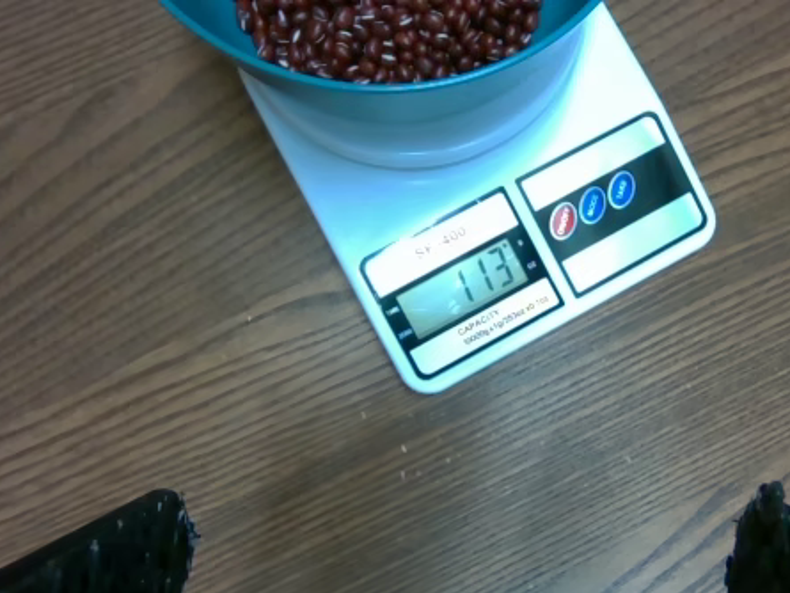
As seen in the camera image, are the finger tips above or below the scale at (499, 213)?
The finger tips appear below the scale at (499, 213) in the camera image.
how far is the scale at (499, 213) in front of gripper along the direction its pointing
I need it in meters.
Looks like 0.161 meters.
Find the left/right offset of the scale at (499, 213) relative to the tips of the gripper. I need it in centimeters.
I'd say 1.2 centimeters right.
